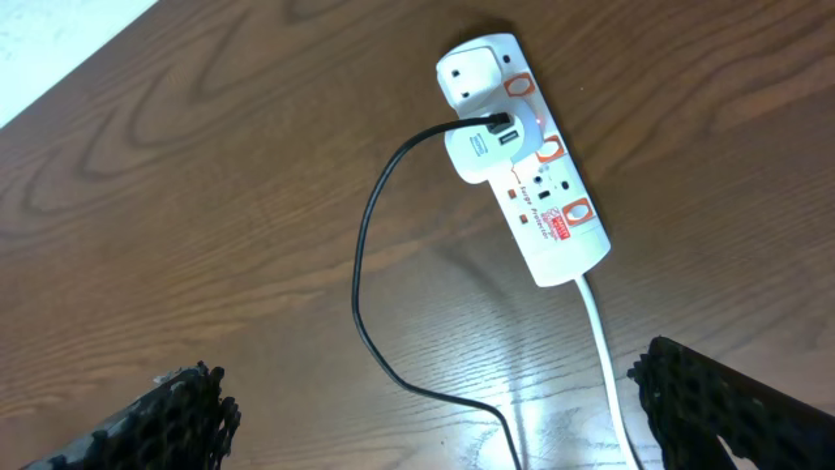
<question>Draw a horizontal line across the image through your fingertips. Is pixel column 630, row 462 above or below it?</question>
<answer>Below</answer>
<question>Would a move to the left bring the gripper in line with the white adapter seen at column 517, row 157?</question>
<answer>No</answer>
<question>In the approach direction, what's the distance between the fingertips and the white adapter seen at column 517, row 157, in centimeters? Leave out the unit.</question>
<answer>23.1</answer>
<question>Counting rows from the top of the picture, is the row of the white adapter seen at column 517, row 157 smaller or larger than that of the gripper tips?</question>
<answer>Smaller</answer>
